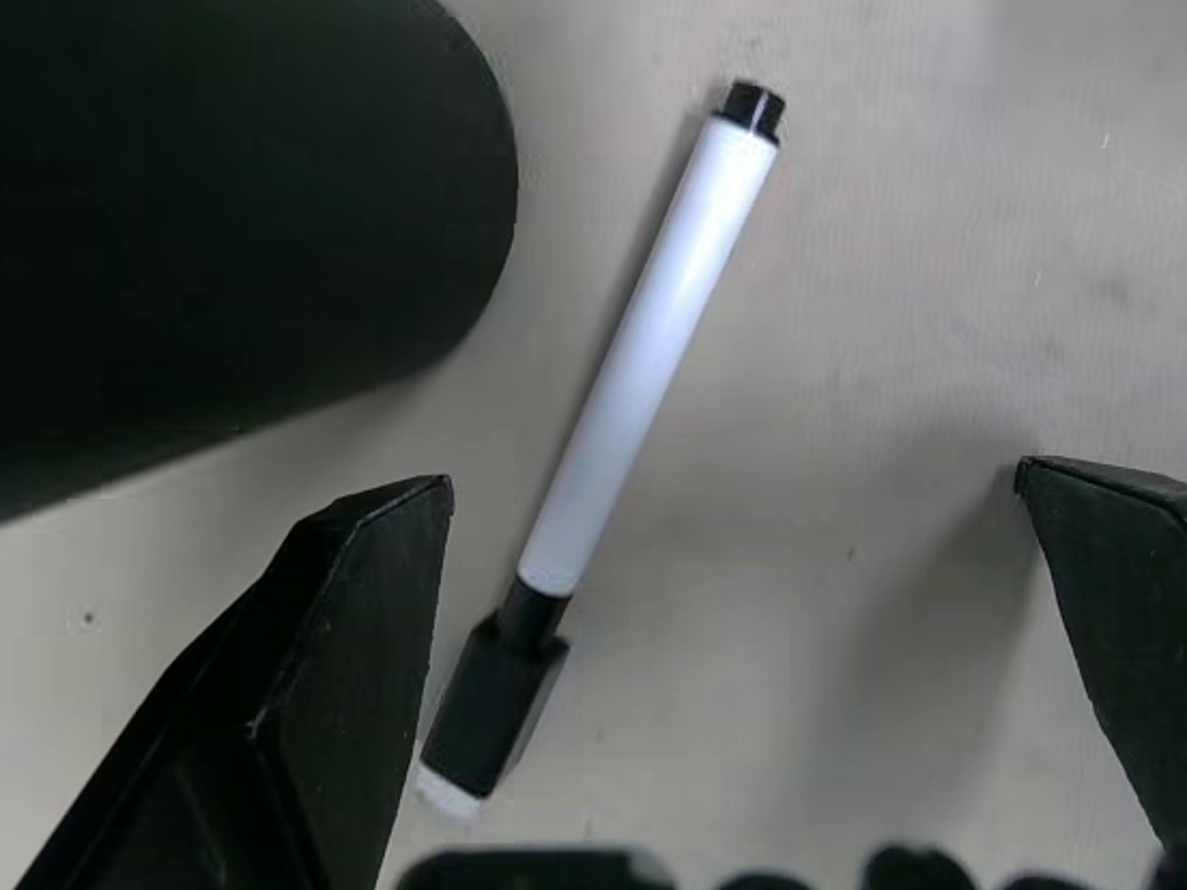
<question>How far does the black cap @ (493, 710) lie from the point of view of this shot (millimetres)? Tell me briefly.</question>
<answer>The z-distance from the camera to the black cap @ (493, 710) is 121 mm.</answer>
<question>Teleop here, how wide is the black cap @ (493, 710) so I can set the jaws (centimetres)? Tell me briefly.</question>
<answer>The estimated width of the black cap @ (493, 710) is 1.4 cm.</answer>
